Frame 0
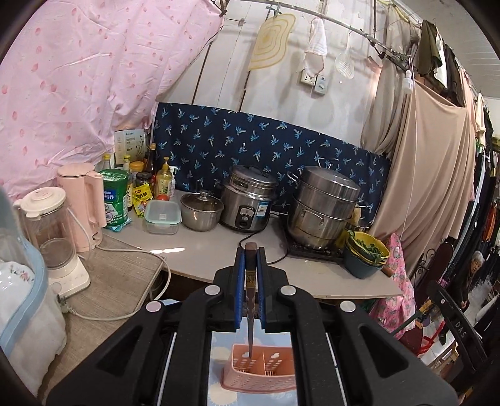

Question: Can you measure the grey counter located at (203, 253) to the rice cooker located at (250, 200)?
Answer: ~289 millimeters

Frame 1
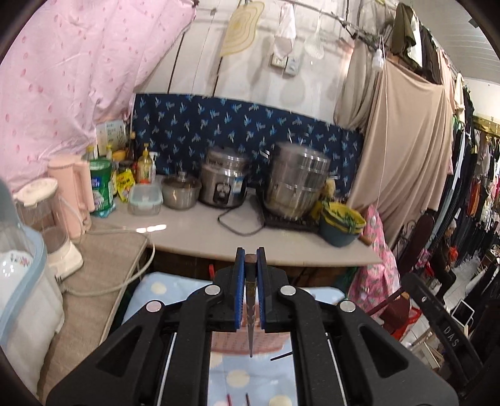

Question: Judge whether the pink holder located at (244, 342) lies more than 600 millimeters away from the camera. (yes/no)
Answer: no

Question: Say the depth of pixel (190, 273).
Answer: ~775 millimeters

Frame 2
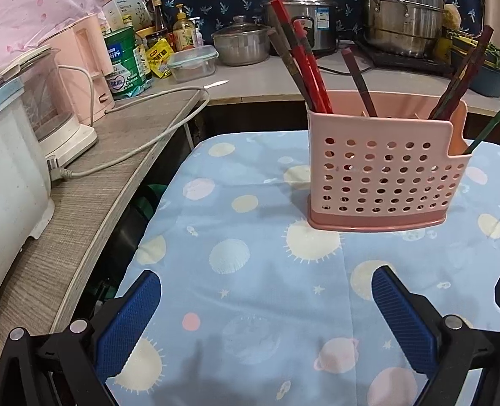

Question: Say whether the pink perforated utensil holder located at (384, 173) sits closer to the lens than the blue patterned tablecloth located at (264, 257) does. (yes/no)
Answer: yes

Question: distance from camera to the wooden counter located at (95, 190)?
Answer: ~310 millimeters

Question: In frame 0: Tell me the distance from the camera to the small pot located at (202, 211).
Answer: ~742 millimeters

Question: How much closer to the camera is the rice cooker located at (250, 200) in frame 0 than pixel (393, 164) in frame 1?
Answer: 201 millimeters

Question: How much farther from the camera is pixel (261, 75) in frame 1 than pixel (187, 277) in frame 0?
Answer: 440 millimeters

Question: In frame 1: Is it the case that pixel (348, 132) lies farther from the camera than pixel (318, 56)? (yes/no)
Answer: yes

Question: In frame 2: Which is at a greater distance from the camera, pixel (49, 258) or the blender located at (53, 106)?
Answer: the blender located at (53, 106)

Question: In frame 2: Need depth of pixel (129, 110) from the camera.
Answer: ~505 millimeters

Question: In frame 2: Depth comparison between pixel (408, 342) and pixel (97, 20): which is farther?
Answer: pixel (97, 20)

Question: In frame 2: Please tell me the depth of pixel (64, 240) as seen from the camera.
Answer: ~250 millimeters

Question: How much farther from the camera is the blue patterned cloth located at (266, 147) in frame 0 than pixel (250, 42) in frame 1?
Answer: 322 millimeters

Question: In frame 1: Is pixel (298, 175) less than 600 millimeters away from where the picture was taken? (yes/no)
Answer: no

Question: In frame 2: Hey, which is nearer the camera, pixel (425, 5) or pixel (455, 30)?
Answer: pixel (425, 5)

